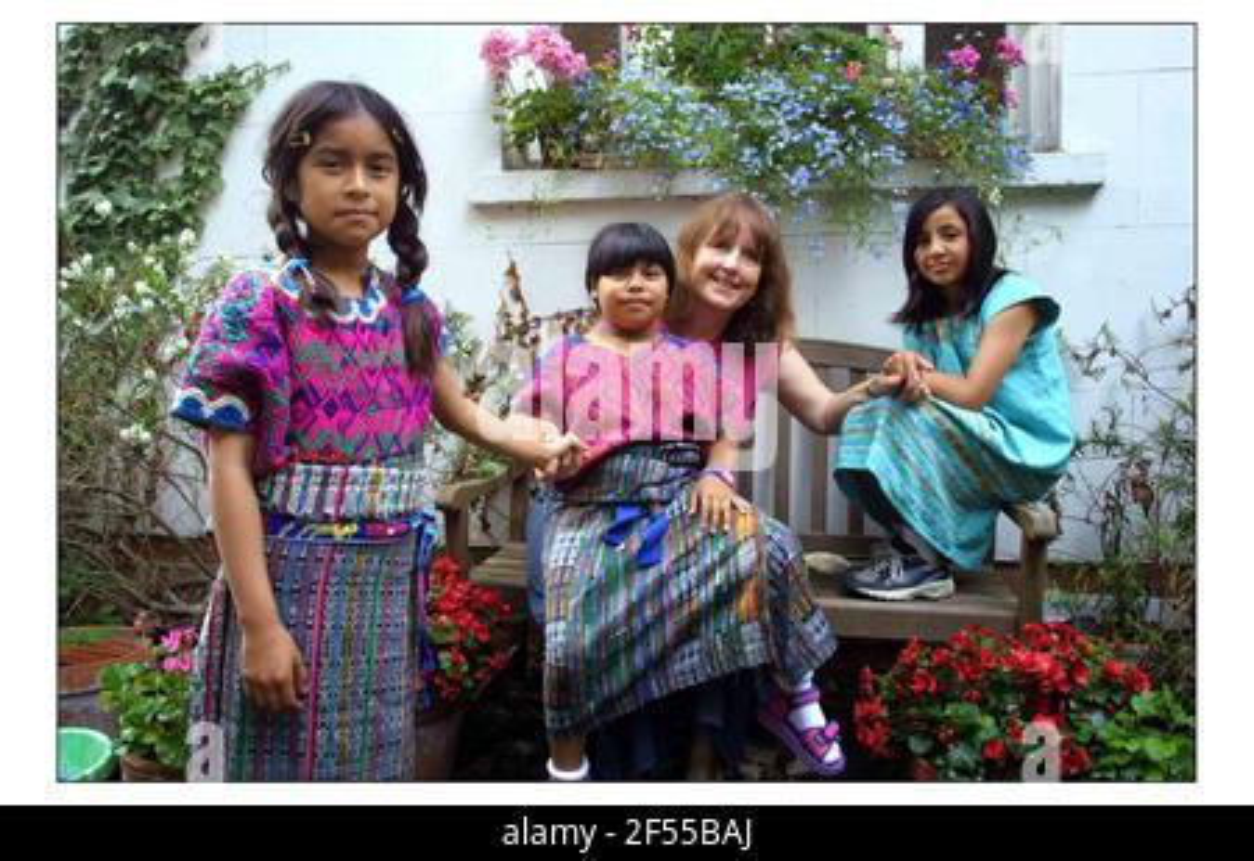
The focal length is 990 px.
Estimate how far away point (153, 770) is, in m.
1.490
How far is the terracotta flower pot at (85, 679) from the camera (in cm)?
155.3
